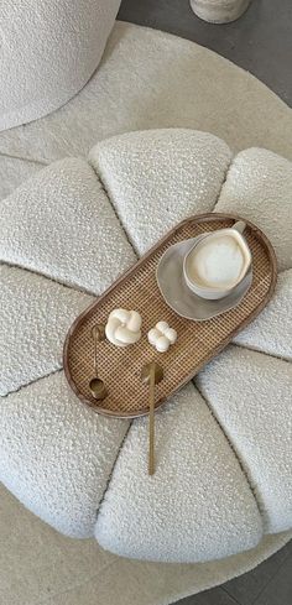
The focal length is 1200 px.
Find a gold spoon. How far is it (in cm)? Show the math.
Location: (151, 380)
Edge pixels: (151, 474), (152, 361)
Size in the image = √((152 - 151)² + (474 - 361)²) = 113 px
Physical size ≈ 17.2 cm
Distance from the camera = focal length × physical size / size in the image = 1200 × 17.2 / 113 = 182.7 cm
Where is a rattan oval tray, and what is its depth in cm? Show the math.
Location: (152, 312)
Edge pixels: (76, 394), (266, 238)
Size in the image = √((266 - 76)² + (394 - 238)²) = 246 px
Physical size ≈ 38.6 cm
Distance from the camera = focal length × physical size / size in the image = 1200 × 38.6 / 246 = 188.3 cm
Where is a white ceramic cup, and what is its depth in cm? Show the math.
Location: (228, 282)
Edge pixels: (196, 293), (245, 224)
Size in the image = √((245 - 196)² + (293 - 224)²) = 85 px
Physical size ≈ 13.3 cm
Distance from the camera = focal length × physical size / size in the image = 1200 × 13.3 / 85 = 187.8 cm
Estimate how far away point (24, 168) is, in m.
2.390
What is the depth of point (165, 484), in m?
1.819
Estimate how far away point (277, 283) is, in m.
1.929
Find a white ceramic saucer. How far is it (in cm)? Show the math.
Location: (184, 293)
Edge pixels: (158, 265), (229, 309)
Size in the image = √((229 - 158)² + (309 - 265)²) = 84 px
Physical size ≈ 13.2 cm
Distance from the camera = focal length × physical size / size in the image = 1200 × 13.2 / 84 = 188.6 cm
